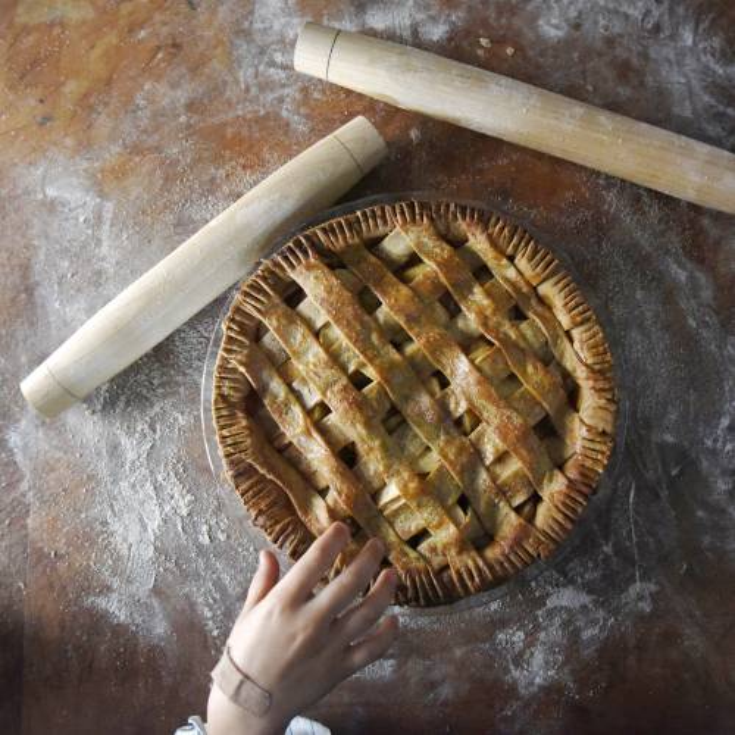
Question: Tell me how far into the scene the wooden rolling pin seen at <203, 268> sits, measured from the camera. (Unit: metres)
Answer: 0.860

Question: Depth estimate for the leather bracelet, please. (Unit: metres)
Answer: 0.760

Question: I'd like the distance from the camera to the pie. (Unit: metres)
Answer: 0.820

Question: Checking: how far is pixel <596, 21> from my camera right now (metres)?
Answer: 0.918

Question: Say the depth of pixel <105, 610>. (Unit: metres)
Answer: 0.910

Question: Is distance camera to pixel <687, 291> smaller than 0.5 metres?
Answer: nope

